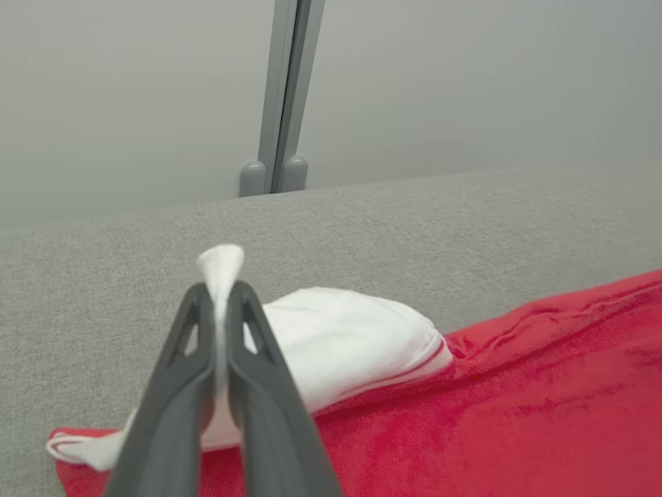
**Question:** What distance separates the spot at column 641, row 467 from the camera, in mm? A rough figure will do.
**Answer:** 227 mm

**Question:** Guess how far the spot at column 450, row 153 is from the lens. I need it in mm. A rough figure will do.
**Answer:** 811 mm

**Question:** What's the z-distance of the spot at column 332, row 156 from the camera, in mm? A rough figure will do.
**Answer:** 712 mm

**Question:** the camera and the spot at column 228, row 480 less than 400 mm apart? Return a boolean.
**Answer:** true

**Question:** Which is more close to camera, the spot at column 650, row 219 or the spot at column 381, row 417?
**Answer:** the spot at column 381, row 417

**Question:** Could you estimate how far the spot at column 436, row 256 is from the camera, in mm? A rough figure will do.
**Answer:** 339 mm

**Question:** Please determine how far apart the spot at column 450, row 153 and the spot at column 332, row 156 are. I need it in mm. A rough figure will do.
**Answer:** 218 mm

